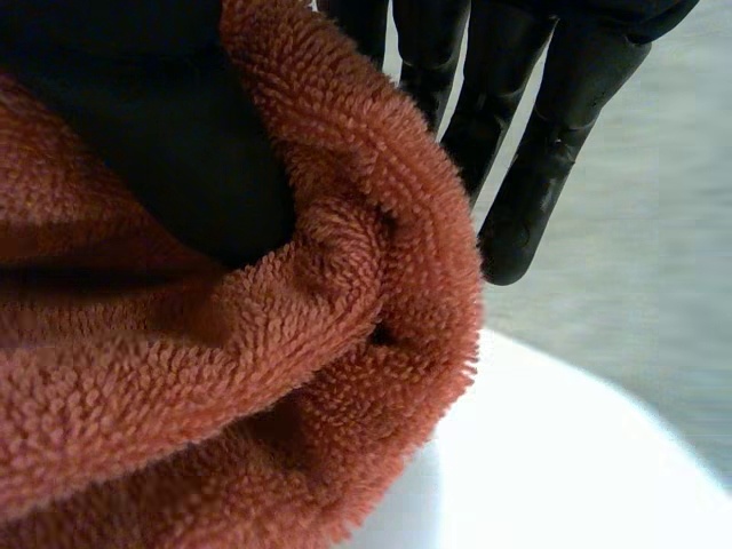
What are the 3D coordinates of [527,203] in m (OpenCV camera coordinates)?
(0.041, -0.017, 0.111)

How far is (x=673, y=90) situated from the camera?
0.40 metres

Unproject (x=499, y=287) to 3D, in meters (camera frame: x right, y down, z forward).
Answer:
(0.140, 0.017, 0.460)

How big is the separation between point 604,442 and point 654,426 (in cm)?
12.5

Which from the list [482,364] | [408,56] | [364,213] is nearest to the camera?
[364,213]

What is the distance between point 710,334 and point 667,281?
0.07 meters

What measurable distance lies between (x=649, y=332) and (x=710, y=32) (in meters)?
0.28

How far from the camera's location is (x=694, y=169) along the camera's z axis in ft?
1.36

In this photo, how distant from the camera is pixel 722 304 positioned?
1.423 feet

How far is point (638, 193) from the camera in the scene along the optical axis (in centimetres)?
42.5

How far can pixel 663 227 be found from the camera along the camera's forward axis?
0.43 metres

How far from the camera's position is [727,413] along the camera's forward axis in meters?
0.45

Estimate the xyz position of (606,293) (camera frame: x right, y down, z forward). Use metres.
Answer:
(0.244, 0.023, 0.447)

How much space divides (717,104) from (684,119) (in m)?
0.03

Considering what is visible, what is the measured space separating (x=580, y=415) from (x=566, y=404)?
0.01m

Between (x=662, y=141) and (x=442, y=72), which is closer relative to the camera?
(x=442, y=72)

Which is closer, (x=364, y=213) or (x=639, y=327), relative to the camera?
(x=364, y=213)

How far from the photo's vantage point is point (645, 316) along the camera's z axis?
1.463 feet

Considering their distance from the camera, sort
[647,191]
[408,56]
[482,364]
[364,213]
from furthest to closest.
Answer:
[647,191] → [482,364] → [408,56] → [364,213]

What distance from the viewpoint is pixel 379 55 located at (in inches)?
5.39

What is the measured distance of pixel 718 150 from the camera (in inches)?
16.07

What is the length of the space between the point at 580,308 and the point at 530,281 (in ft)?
0.19

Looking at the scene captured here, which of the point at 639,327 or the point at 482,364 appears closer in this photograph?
the point at 482,364
